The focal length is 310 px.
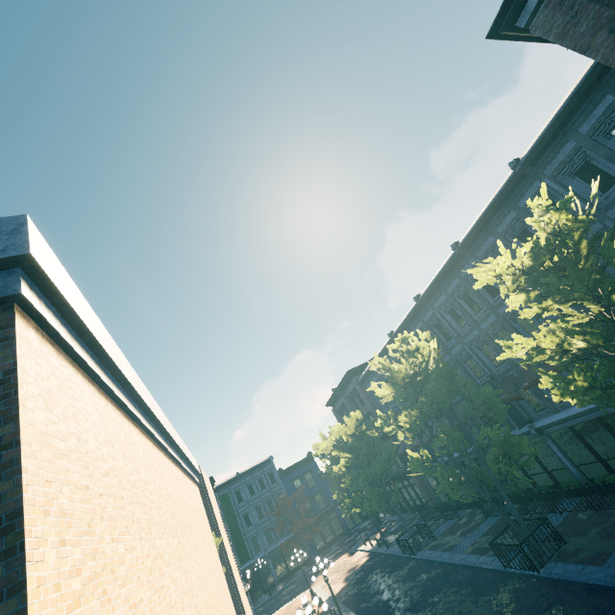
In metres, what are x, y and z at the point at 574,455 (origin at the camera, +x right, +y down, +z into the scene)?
(14.06, 7.83, 16.22)

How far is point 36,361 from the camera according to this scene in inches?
120

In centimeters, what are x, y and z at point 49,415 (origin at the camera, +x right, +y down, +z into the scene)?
(-247, 103, 294)

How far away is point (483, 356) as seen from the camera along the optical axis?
19.3 m

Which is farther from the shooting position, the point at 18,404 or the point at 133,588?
the point at 133,588

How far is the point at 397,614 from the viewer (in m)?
15.9

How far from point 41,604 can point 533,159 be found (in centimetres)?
1833

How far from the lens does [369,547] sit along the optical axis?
29922 mm

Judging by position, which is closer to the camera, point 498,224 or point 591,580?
point 591,580

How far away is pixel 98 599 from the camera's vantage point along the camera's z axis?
2691mm

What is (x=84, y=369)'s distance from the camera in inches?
169

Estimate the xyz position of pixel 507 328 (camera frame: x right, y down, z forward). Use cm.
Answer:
(1115, 115, 1711)

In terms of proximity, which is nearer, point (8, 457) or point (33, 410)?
point (8, 457)

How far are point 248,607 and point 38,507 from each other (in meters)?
26.3

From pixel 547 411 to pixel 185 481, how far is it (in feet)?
60.0

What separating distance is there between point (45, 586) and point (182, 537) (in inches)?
238

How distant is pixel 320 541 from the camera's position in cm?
4050

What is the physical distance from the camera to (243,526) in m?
40.4

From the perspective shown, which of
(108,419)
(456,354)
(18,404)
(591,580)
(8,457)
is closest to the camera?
(8,457)

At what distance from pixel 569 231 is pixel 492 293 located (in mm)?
11297

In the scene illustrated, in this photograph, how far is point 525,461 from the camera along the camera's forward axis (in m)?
13.8

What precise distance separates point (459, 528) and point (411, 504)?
1183cm

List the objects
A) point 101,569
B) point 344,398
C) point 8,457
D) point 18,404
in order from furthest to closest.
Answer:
point 344,398, point 101,569, point 18,404, point 8,457
